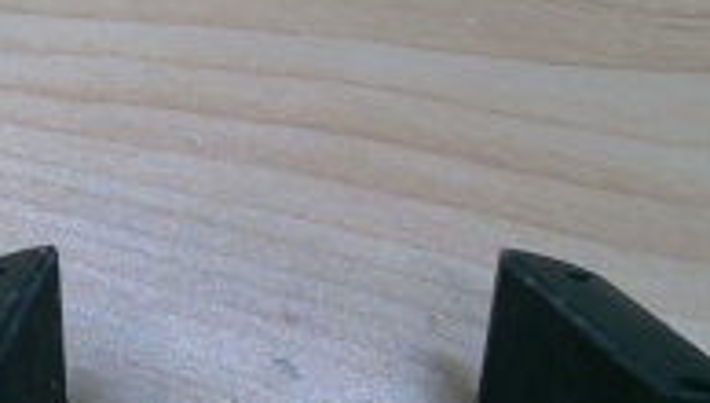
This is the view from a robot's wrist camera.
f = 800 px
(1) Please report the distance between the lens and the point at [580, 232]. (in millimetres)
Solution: 130 mm.
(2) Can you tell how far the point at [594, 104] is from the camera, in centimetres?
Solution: 14.6 cm.
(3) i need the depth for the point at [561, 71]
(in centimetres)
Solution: 14.9 cm.
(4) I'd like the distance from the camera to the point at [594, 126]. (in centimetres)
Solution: 14.3 cm.
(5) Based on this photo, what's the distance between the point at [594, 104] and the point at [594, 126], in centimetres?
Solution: 0.5 cm.
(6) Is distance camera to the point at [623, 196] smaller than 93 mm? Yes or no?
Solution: No.
